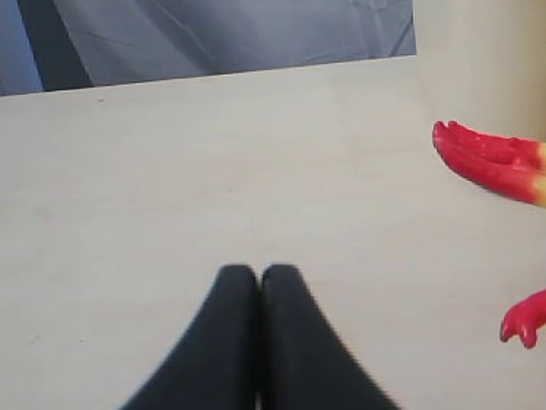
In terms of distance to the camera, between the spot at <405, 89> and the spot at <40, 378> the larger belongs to the spot at <405, 89>.
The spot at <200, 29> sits 884 mm from the camera.
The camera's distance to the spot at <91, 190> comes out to 536 mm.
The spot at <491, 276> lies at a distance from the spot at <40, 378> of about 251 mm.
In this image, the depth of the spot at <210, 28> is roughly 874 mm.
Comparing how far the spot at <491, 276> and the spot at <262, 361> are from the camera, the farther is the spot at <491, 276>.
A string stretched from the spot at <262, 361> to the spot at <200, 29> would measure 828 mm.
